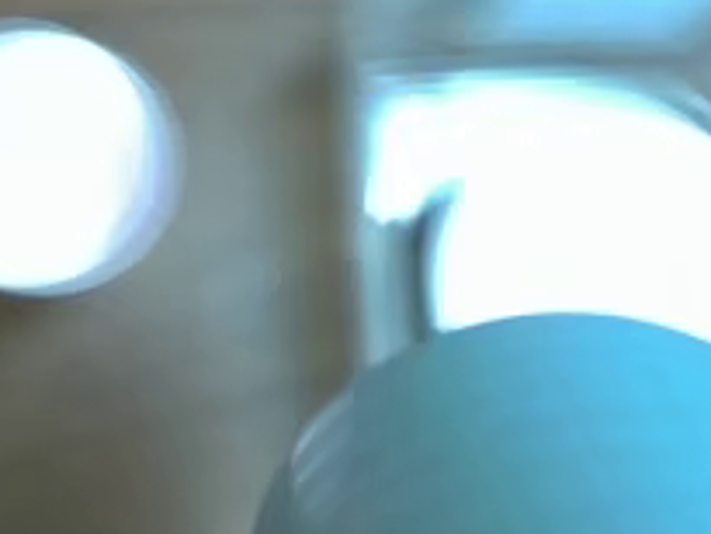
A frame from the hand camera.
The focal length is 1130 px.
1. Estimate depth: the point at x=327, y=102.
42.6 cm.
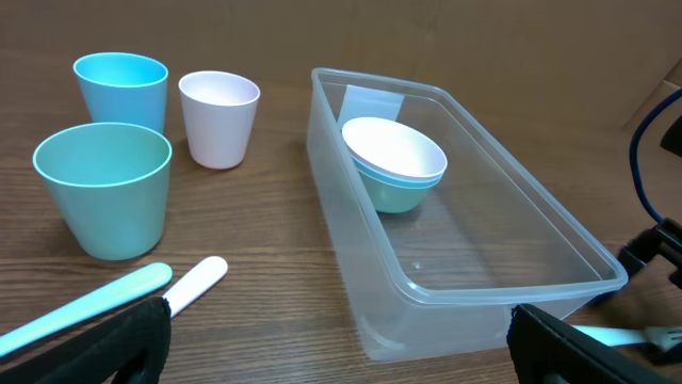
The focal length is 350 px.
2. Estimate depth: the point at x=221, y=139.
34.2 cm.
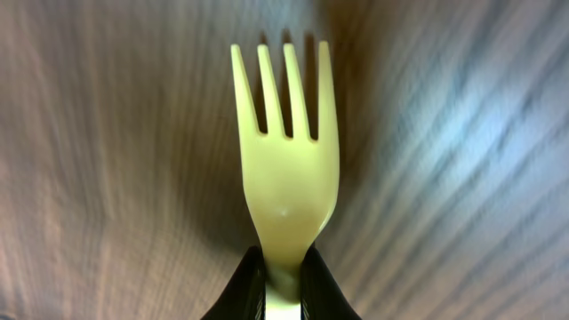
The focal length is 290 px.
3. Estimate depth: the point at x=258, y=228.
8.0 cm.
